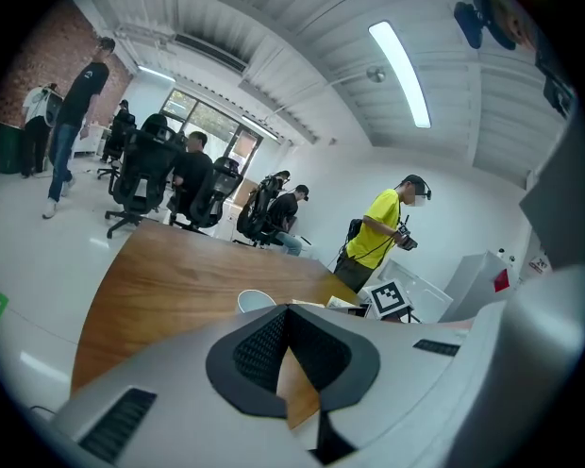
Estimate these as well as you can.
Input: Point 313,245 — depth?
Output: About 2.73m
Input: what is distance of point 409,163 to the camera
Output: About 1.78m
Input: What is the distance between the camera and point 409,212?
Output: About 1.71m
